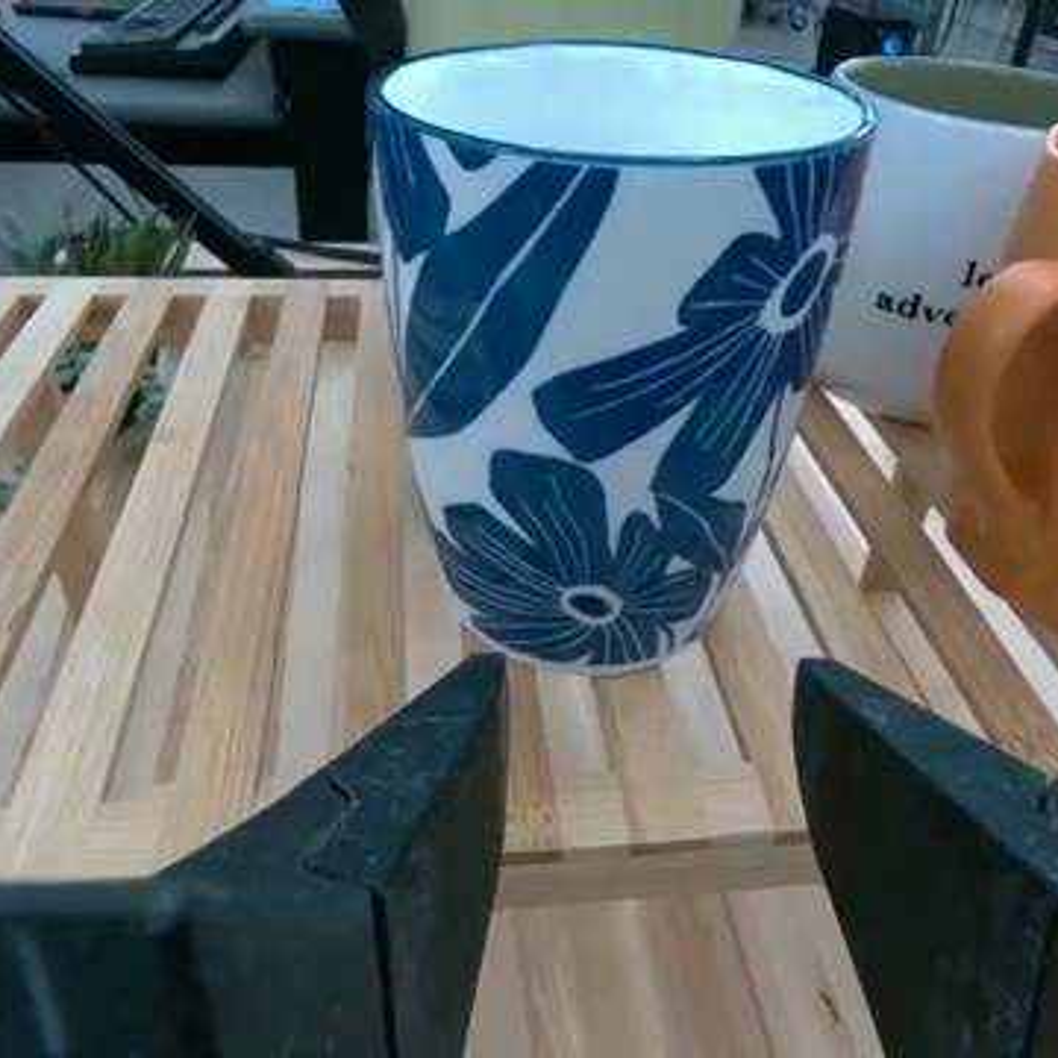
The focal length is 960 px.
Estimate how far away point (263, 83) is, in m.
0.98
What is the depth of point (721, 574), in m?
0.19
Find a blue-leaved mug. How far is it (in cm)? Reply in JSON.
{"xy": [598, 351], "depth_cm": 14.3}
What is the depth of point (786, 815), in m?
0.18
